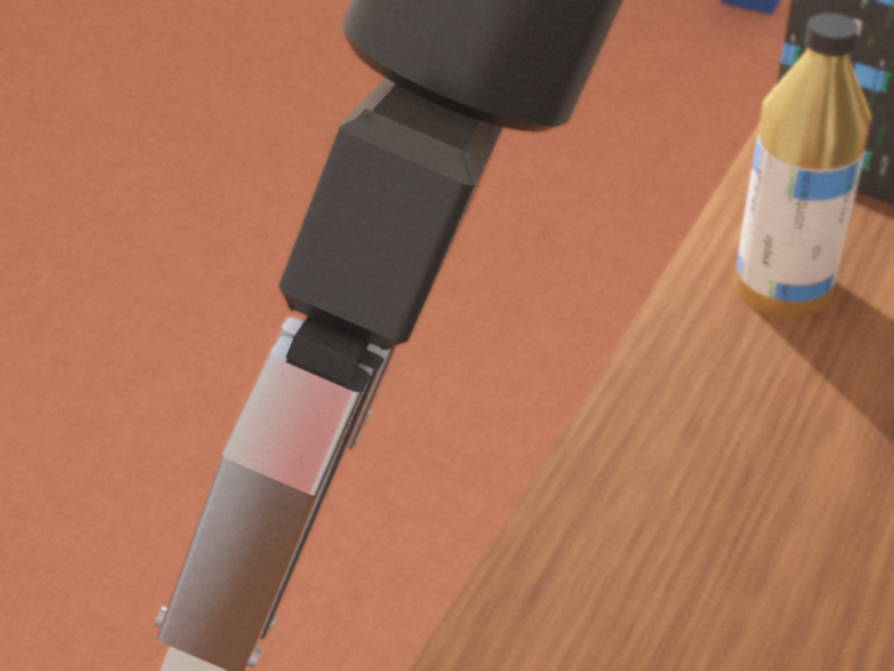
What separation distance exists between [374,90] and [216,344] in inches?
76.68

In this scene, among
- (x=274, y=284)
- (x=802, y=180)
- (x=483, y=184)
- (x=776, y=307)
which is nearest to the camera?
(x=802, y=180)

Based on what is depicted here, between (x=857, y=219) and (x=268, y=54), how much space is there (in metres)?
1.988

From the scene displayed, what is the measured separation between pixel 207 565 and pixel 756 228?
722 mm

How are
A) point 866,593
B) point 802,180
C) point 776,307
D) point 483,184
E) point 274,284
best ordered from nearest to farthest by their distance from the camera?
point 866,593, point 802,180, point 776,307, point 274,284, point 483,184

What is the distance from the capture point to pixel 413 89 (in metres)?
0.305

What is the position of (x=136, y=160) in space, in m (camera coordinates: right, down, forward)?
(-0.564, -0.317, 2.605)

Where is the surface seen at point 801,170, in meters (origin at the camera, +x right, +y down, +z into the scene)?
(0.225, -0.105, 0.910)

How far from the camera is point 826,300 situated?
0.992m

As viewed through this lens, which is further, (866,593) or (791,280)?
(791,280)

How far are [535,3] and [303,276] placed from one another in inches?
2.89

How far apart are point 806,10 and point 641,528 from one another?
0.420 m

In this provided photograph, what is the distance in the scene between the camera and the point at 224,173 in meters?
2.573

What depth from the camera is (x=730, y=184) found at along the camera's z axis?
110.7cm

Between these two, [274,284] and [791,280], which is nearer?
[791,280]

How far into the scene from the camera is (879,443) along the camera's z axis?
0.898 meters

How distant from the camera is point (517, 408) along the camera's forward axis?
2.116 metres

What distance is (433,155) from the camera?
0.280 meters

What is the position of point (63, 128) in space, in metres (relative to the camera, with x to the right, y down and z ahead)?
(-0.718, -0.388, 2.688)

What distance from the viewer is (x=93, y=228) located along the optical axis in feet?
8.047

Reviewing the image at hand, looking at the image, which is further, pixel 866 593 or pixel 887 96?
pixel 887 96

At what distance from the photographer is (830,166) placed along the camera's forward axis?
0.906m

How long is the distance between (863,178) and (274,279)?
1.395m
